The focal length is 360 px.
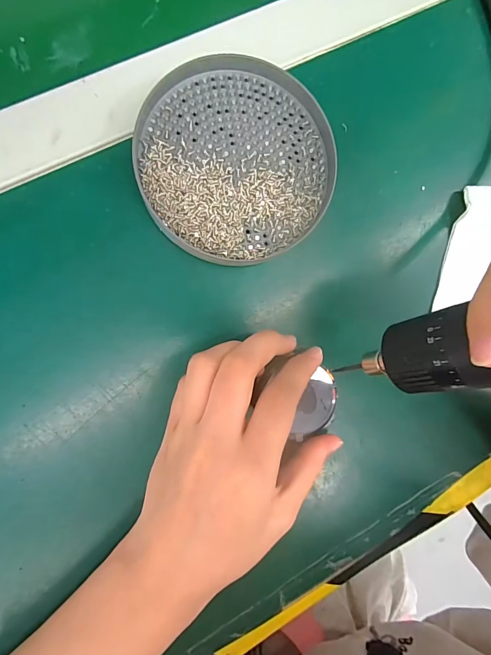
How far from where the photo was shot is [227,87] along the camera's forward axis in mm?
212

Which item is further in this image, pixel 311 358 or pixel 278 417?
pixel 311 358

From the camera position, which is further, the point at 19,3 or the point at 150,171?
the point at 19,3

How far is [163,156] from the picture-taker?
204 mm

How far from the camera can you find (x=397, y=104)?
24.0cm

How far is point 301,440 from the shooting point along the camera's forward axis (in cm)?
21.2

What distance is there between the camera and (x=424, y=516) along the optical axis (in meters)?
0.240

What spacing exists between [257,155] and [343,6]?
120 mm

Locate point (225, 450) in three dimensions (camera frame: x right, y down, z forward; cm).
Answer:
(-0.9, 5.6, 16.3)

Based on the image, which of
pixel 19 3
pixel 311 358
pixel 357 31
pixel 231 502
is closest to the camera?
pixel 231 502

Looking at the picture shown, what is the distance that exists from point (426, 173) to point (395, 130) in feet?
0.115

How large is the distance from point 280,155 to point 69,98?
0.125 metres

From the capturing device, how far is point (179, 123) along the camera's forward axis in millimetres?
207

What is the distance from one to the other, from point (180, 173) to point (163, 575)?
20.8 cm

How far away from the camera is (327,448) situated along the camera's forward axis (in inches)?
8.13

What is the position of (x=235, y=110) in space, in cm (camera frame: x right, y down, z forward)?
(-0.6, -12.8, 21.3)

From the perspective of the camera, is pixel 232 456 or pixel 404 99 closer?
pixel 232 456

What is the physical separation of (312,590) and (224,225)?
0.756ft

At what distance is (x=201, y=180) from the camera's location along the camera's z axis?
0.207 metres

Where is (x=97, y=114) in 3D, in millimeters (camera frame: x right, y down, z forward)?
(-86, -123, 209)

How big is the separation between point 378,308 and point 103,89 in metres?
0.213

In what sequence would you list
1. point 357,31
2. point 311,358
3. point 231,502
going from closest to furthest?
point 231,502, point 311,358, point 357,31

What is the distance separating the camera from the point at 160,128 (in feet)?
0.674
